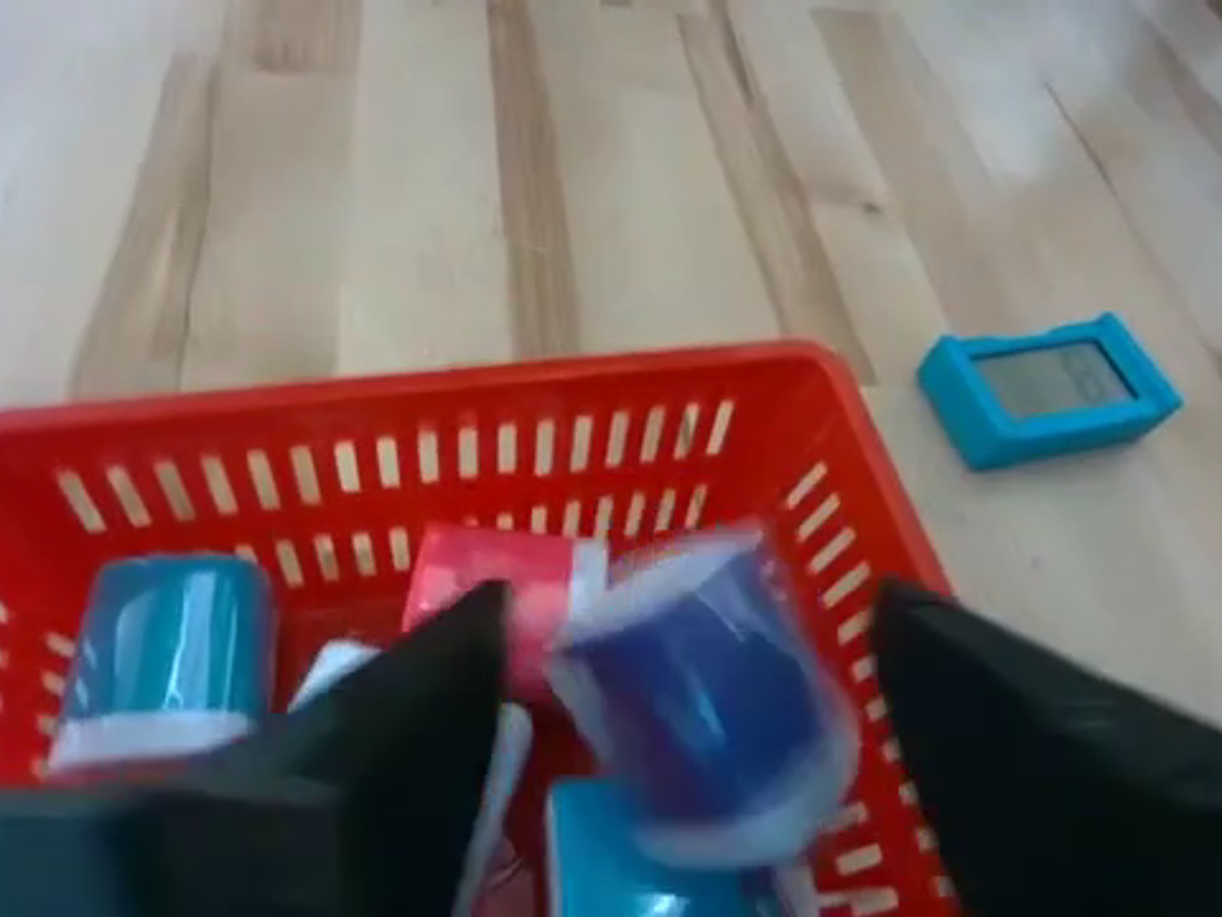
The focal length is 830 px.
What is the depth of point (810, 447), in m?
0.153
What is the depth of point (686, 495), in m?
0.172
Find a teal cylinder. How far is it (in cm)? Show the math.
Location: (169, 648)
Endpoints: (161, 556), (161, 757)
Apparent span = 757 - 556 = 201 px
Physical span ≈ 3.3 cm
Distance = focal length × physical span / apparent span = 830 × 3.3 / 201 = 13.6 cm
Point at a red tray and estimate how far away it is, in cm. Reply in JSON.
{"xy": [6, 513], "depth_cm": 12.5}
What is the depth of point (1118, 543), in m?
0.212
